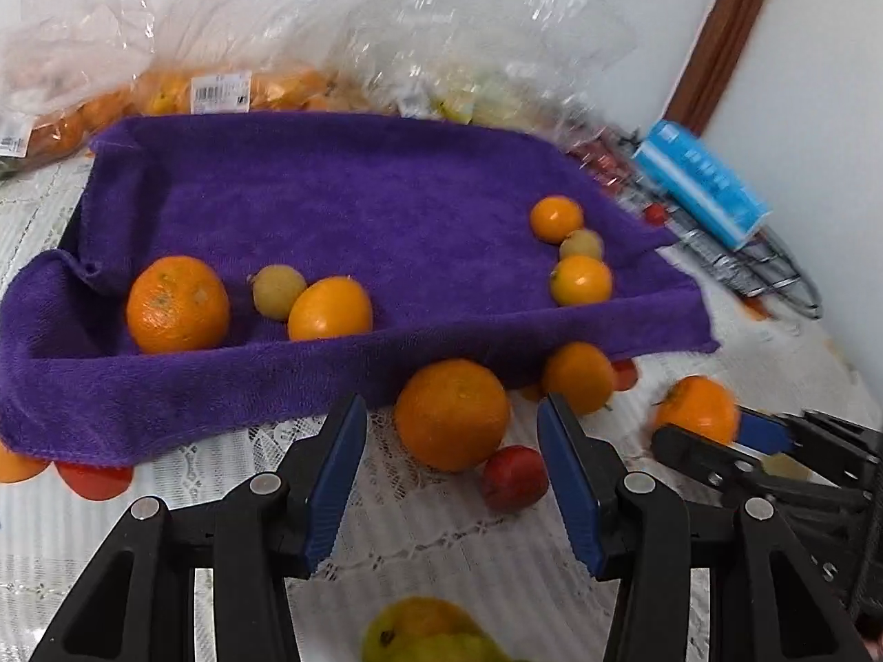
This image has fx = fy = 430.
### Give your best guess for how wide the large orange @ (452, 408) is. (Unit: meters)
0.040 m

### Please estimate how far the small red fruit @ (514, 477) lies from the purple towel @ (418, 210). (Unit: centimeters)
18.0 cm

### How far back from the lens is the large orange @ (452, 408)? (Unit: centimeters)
13.6 cm

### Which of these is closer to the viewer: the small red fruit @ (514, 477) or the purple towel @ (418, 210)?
The small red fruit

